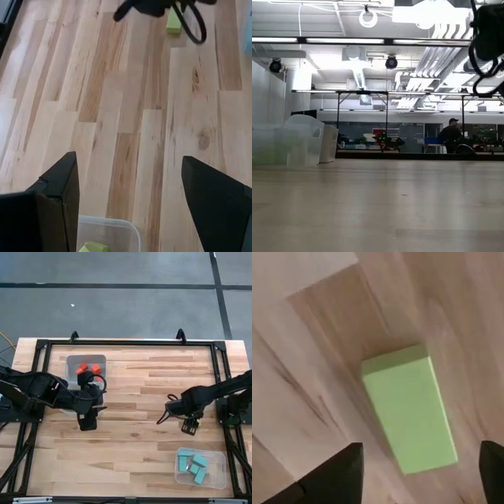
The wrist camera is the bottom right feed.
Let's figure out how wide the lime green bar at (409, 408) is. A rough figure will do.

29 mm

how far away is the lime green bar at (409, 408) from the camera in this shot
A rough figure will do.

134 mm

